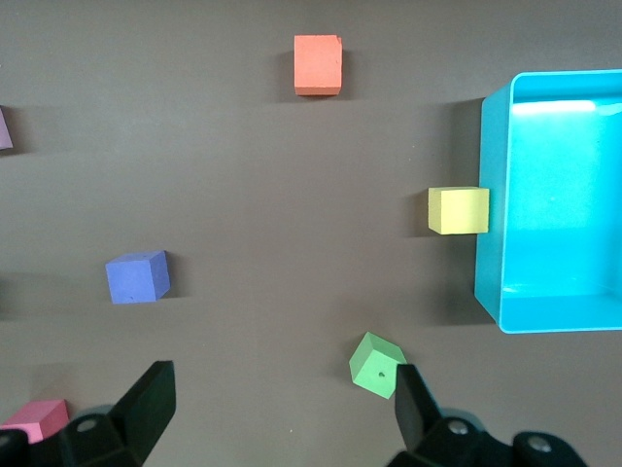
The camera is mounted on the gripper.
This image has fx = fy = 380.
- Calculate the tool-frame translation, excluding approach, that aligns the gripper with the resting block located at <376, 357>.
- Move the gripper 10.5 cm to the right and 15.8 cm down.
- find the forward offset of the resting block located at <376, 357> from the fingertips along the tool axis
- Close to 35.8 cm.
